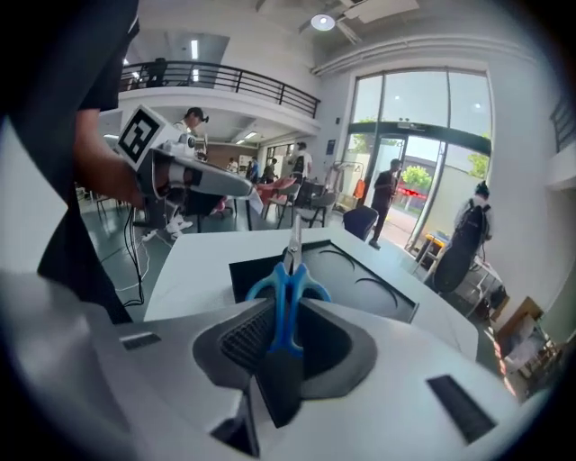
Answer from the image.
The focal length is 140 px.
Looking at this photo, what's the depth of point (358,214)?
~4.1 feet
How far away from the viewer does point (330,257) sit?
~1.0 feet
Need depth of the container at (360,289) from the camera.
~0.7 feet
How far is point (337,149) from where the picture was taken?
~11.2 feet
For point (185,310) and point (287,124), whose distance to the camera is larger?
point (287,124)
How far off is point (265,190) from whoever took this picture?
~8.5 feet
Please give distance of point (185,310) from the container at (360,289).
~1.1 feet
